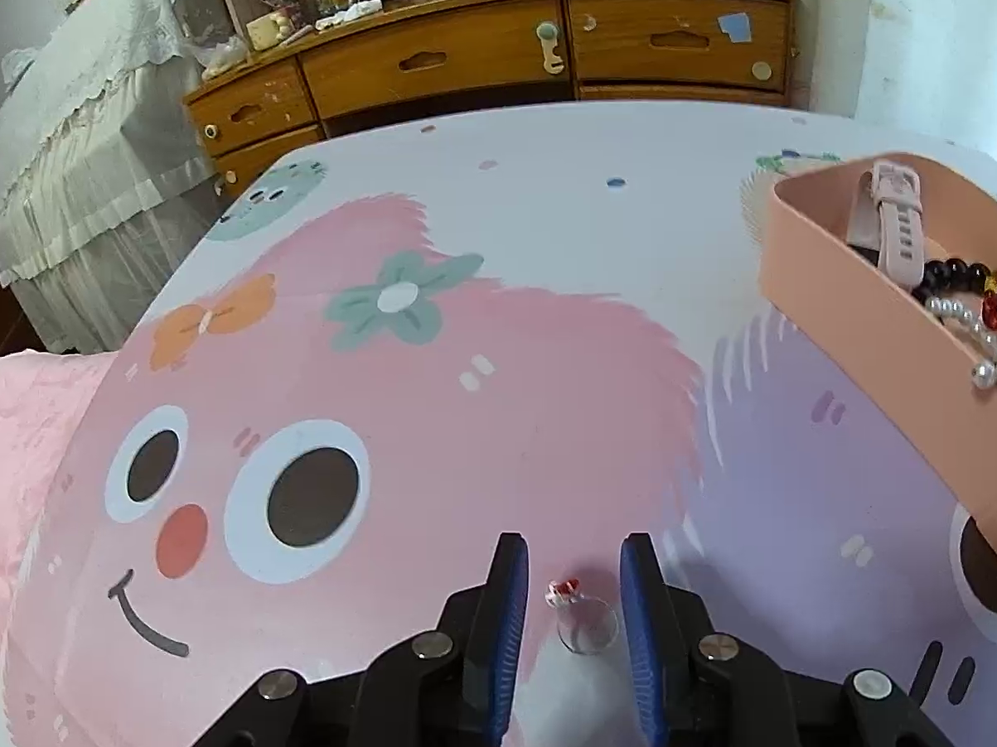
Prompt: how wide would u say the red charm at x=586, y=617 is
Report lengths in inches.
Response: That'd be about 0.6 inches.

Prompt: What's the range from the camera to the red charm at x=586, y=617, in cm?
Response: It's 13.6 centimetres away.

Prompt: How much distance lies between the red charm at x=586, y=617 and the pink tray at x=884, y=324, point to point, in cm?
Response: About 13.2 centimetres.

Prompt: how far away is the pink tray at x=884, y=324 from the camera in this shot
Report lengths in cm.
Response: Maybe 14.2 centimetres.

